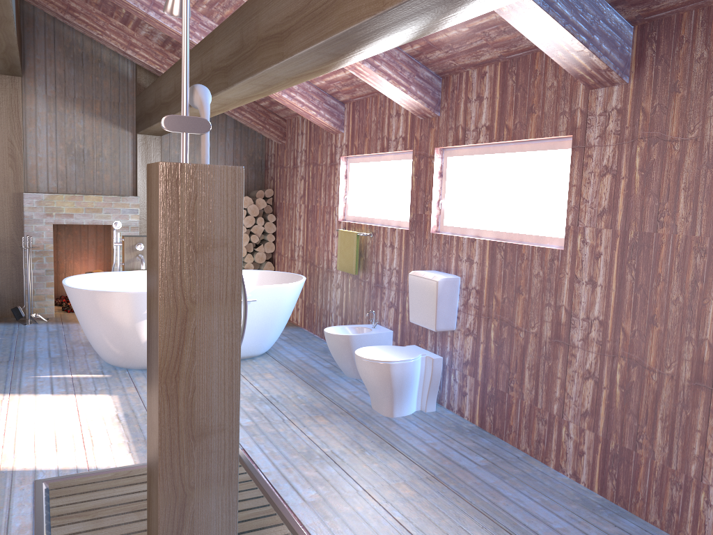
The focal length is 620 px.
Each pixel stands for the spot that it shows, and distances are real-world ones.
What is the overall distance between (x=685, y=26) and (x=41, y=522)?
3.37m

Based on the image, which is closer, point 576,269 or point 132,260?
point 576,269

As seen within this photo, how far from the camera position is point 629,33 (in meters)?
2.78

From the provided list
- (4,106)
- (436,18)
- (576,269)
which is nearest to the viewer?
(436,18)

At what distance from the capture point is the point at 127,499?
2.77 m

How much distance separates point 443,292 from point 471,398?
27.0 inches

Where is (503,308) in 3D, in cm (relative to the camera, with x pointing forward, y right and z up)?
(362, 86, -24)

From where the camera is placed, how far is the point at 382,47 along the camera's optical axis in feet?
7.89

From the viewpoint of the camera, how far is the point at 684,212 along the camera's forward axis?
8.46 feet

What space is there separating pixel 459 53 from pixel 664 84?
54.2 inches

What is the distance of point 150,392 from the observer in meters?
2.04

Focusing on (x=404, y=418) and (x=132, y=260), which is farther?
(x=132, y=260)

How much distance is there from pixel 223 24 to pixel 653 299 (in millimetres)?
2752

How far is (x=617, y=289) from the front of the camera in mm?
2887

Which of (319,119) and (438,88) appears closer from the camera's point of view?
(438,88)

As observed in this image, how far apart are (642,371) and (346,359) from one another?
2327 millimetres

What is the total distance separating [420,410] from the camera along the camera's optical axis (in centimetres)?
410

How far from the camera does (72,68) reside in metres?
6.51

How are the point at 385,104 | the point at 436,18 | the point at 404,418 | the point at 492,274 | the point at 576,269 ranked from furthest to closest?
the point at 385,104, the point at 404,418, the point at 492,274, the point at 576,269, the point at 436,18

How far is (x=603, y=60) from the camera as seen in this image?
8.95 ft

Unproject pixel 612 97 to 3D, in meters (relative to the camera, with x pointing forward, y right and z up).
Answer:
(2.90, 1.20, 0.80)

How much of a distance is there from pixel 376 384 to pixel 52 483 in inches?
73.3

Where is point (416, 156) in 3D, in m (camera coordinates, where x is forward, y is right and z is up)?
(4.45, 0.43, 0.80)
